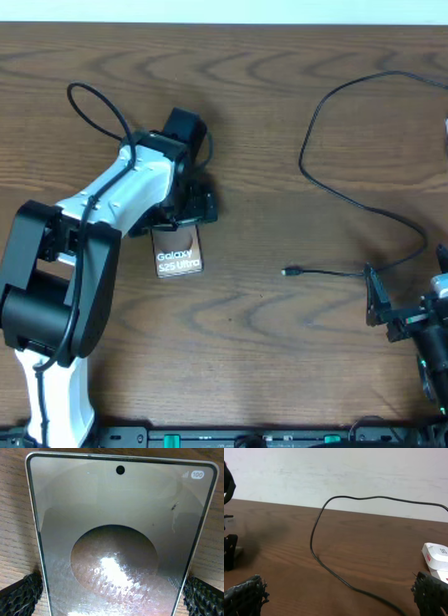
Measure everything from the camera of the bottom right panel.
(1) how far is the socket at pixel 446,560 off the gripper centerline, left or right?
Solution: 21.5 cm to the right
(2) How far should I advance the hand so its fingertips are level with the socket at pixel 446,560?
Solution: 17.2 cm
